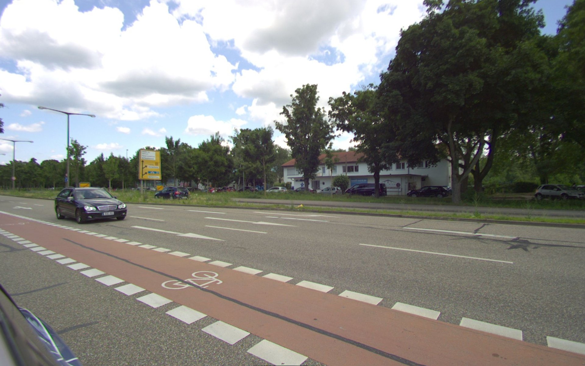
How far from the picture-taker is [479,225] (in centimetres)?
1020

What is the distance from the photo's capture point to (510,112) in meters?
19.0

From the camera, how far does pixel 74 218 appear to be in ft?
40.7

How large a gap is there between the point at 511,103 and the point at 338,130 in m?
19.4

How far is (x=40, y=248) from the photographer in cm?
750

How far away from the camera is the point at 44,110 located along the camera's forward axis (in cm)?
3438

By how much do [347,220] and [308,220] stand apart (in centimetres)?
154

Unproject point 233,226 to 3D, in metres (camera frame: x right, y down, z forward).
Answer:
(-1.92, 1.54, 10.75)

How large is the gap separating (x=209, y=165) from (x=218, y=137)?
15.9 metres

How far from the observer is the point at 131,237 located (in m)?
8.79

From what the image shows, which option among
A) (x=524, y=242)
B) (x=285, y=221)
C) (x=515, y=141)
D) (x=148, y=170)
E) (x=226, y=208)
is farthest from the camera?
(x=148, y=170)

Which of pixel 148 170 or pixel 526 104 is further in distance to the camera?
pixel 148 170

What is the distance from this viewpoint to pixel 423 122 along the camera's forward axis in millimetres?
19588

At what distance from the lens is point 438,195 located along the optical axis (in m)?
33.2

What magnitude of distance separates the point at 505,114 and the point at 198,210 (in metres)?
19.6

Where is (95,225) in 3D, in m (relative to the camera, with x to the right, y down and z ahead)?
(-7.40, 1.63, 11.71)

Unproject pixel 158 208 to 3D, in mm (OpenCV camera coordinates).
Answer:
(-8492, 1718, 19971)

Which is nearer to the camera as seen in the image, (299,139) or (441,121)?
(441,121)

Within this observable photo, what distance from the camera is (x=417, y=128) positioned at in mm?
19891

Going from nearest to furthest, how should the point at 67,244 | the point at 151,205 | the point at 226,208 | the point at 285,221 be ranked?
the point at 67,244
the point at 285,221
the point at 226,208
the point at 151,205

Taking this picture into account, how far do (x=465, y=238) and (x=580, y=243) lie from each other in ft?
7.52

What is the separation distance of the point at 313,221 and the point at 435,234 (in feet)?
14.6

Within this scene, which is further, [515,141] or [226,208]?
[515,141]
